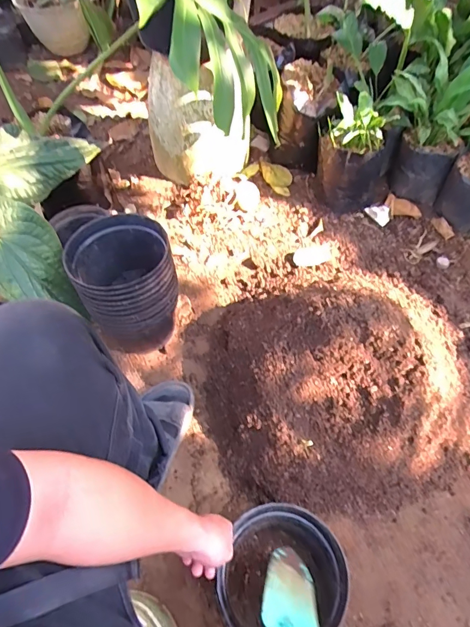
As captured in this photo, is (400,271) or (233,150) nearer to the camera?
(400,271)

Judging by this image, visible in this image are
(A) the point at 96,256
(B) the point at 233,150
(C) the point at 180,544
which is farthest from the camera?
(B) the point at 233,150

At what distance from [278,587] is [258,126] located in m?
1.031

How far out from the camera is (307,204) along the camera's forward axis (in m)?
1.049

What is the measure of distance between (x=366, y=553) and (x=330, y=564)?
0.430 ft

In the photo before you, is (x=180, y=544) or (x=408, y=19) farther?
(x=408, y=19)

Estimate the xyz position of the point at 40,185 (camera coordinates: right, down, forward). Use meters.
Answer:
(-0.361, -0.237, 0.757)

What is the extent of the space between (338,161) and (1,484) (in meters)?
0.909

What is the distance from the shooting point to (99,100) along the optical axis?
1.291m

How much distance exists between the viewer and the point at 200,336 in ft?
2.852

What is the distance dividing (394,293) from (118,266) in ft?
1.888

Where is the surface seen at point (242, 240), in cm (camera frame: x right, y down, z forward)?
(1.9, -18.2, 101.5)

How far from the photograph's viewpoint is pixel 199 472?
727 millimetres

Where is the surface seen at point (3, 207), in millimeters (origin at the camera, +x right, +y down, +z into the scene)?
(-387, -178, 685)

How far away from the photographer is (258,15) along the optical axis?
56.48 inches

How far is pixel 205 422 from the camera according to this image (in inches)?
30.77

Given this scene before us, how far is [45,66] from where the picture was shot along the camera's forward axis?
139.8 cm

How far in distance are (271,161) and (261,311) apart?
0.511 m

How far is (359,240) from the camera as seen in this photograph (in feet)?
3.269

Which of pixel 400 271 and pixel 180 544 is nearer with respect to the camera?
pixel 180 544

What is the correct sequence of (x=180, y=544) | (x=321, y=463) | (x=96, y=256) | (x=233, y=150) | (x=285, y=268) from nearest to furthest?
(x=180, y=544)
(x=321, y=463)
(x=96, y=256)
(x=285, y=268)
(x=233, y=150)

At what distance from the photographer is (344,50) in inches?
41.35

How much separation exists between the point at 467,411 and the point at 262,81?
0.714m
